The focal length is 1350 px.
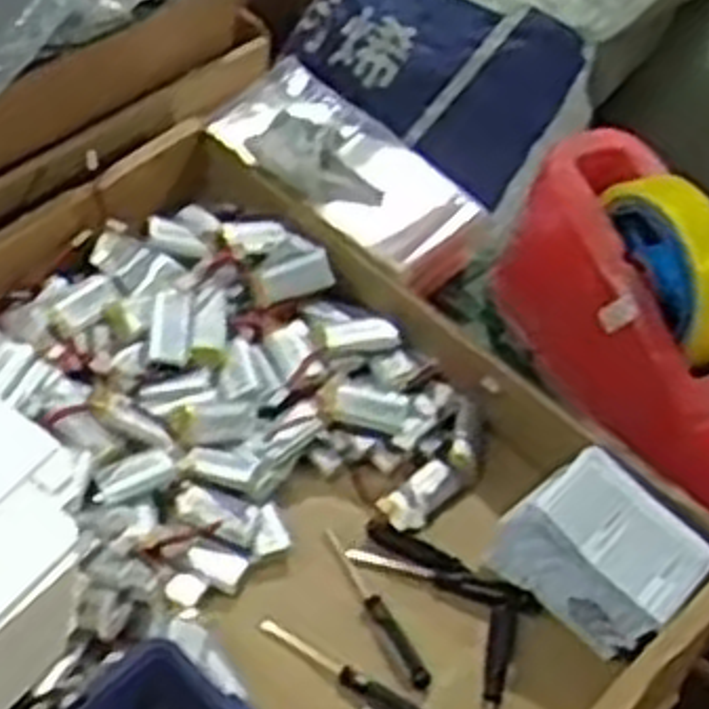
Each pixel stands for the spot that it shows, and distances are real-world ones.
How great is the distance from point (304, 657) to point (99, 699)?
0.374 feet

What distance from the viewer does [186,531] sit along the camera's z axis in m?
0.618

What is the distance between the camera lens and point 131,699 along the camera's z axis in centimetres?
53.2

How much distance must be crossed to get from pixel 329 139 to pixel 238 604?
0.262 metres

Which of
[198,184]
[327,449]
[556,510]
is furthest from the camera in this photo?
[198,184]

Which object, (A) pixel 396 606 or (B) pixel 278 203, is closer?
(A) pixel 396 606

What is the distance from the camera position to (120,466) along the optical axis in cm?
61.8

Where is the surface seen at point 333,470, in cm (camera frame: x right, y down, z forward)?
(-1.1, 5.6, 66.4)

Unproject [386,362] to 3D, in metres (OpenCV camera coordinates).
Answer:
(0.015, 0.004, 0.687)

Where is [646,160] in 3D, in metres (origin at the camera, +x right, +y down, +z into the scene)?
(0.146, -0.097, 0.688)

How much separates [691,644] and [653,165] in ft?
0.779

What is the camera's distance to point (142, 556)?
589 mm

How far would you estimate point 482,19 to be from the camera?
1343 millimetres

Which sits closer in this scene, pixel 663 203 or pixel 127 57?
pixel 663 203

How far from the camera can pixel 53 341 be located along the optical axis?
642mm

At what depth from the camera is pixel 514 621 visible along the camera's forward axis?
2.086 feet

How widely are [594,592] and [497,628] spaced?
5.0 cm

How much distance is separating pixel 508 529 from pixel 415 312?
11.8cm

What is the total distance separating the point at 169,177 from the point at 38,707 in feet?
1.025

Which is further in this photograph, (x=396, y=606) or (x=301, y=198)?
(x=301, y=198)

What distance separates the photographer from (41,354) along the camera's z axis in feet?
2.100

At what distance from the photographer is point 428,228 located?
77.7 centimetres

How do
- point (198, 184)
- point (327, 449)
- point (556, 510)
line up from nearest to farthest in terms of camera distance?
point (556, 510) < point (327, 449) < point (198, 184)
